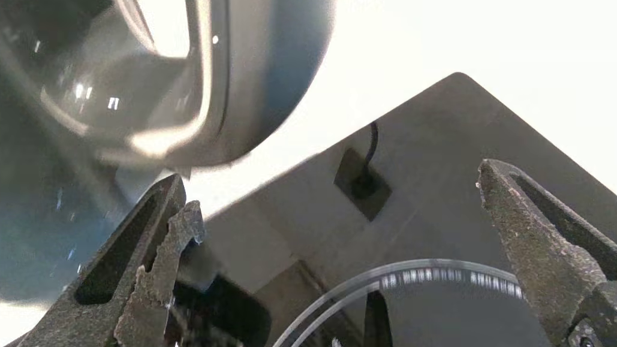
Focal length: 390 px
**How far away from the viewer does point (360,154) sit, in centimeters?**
~19.4 cm

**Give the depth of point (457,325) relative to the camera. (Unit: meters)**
~0.154 m

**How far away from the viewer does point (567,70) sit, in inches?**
~9.0 in

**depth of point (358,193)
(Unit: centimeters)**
~18.2 cm

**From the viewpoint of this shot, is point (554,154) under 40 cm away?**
yes

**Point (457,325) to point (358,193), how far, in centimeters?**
~7.0 cm

